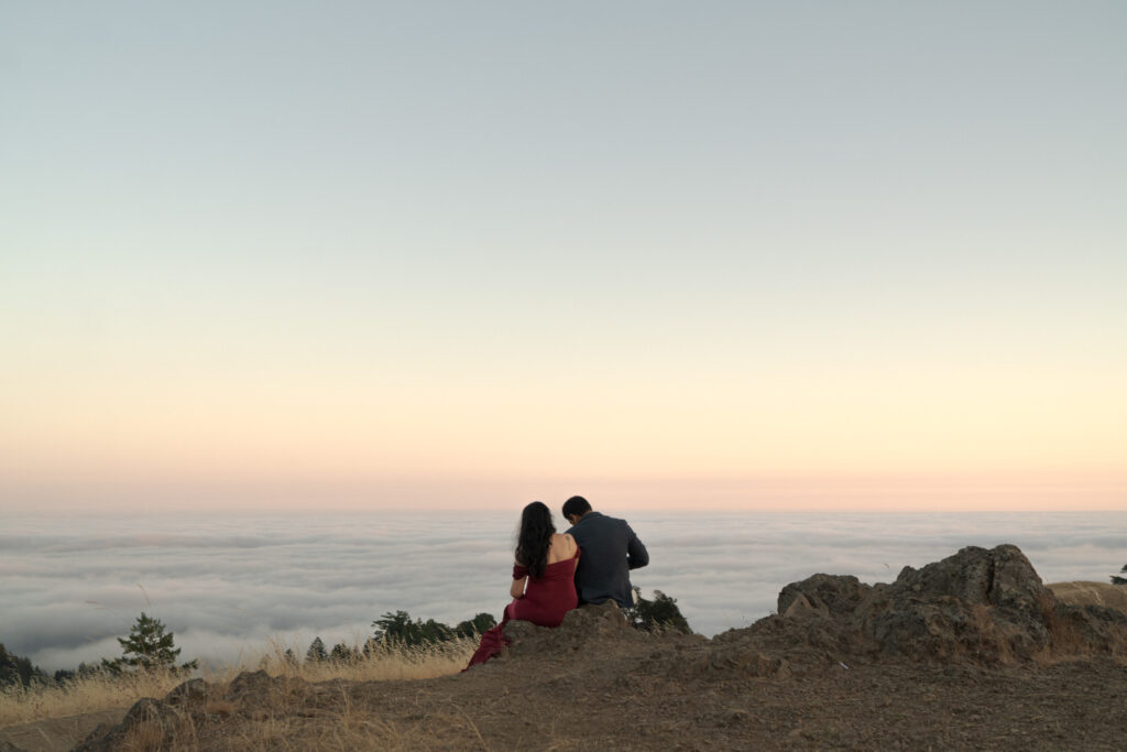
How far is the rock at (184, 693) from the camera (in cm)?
675.8
